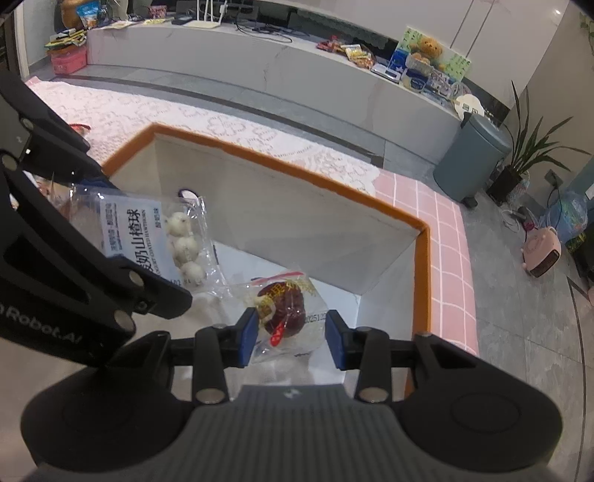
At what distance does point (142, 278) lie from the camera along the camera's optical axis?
90mm

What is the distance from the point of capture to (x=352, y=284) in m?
0.250

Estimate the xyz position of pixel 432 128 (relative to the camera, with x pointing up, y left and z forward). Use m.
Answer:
(0.592, -0.672, 1.133)

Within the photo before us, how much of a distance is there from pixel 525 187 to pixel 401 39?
3.630 ft

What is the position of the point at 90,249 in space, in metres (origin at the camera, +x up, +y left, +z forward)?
(0.000, 0.061, 0.068)

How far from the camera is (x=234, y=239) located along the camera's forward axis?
0.249 m

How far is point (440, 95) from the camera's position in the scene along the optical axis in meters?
1.073

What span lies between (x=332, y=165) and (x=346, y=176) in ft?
0.085

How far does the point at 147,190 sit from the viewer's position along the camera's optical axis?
20.0 centimetres

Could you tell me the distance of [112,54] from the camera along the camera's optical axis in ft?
3.976

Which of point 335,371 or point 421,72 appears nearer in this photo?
point 335,371

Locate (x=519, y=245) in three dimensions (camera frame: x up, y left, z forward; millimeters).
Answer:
(26, -1214, 1126)

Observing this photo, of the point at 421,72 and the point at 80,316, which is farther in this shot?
the point at 421,72

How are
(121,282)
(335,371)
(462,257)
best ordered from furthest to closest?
(462,257) → (335,371) → (121,282)

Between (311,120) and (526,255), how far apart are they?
4.241ft

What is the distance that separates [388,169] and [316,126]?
0.390 meters

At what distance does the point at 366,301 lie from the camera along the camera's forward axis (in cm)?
23.8

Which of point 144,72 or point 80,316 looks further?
point 144,72

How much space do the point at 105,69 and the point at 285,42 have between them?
1291 mm

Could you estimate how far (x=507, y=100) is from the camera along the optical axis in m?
1.020

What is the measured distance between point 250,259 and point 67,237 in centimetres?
19.9

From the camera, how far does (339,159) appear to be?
382 mm

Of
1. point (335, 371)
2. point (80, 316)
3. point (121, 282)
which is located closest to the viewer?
point (80, 316)
